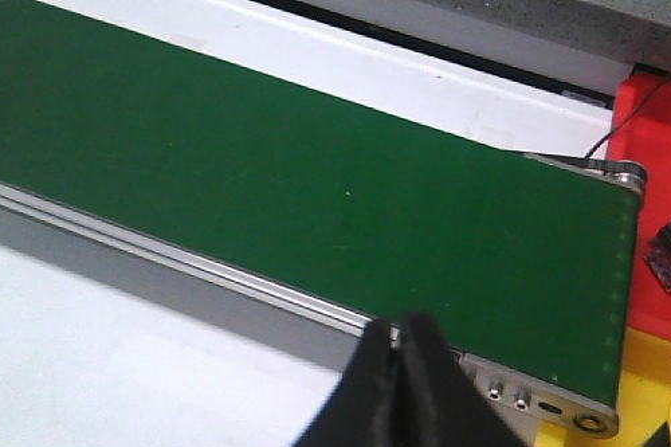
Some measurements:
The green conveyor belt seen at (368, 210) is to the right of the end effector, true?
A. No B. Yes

A.

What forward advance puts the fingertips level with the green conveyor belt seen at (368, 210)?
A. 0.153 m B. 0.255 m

B.

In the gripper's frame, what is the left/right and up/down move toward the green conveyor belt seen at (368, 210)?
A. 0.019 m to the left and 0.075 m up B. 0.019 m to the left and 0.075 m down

B.

